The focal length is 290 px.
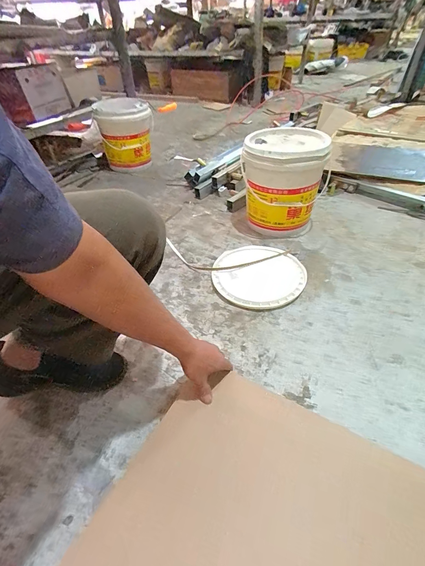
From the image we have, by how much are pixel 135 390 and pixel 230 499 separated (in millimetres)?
278

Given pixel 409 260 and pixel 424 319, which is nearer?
pixel 424 319

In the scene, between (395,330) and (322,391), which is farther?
(395,330)

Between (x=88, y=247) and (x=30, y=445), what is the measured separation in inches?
19.16

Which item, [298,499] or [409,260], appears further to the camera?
[409,260]

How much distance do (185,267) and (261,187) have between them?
0.361 meters

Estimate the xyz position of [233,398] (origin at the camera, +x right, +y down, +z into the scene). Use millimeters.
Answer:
(40, 224, 570)

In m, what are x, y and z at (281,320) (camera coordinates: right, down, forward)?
(0.181, 0.097, 0.770)

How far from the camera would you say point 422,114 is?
1.527 m

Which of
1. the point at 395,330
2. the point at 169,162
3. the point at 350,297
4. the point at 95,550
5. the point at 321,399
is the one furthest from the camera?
the point at 169,162

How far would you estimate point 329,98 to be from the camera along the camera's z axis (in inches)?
90.83

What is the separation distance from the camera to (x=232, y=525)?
1.538ft

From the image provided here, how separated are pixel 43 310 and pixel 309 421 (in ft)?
1.599

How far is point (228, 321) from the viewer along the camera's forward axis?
77.6 cm

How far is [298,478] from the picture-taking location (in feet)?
1.599

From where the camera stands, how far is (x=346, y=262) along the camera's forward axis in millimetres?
932

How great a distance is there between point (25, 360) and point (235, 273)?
0.563 metres

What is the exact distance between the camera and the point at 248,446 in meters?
0.528

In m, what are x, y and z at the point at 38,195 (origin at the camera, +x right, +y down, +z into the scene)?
(-0.137, -0.069, 0.232)

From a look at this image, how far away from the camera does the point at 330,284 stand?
861 millimetres

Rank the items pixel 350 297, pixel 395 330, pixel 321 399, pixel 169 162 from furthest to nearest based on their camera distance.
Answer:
pixel 169 162
pixel 350 297
pixel 395 330
pixel 321 399

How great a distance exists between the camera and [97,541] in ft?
1.515

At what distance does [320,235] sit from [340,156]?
48.5 cm
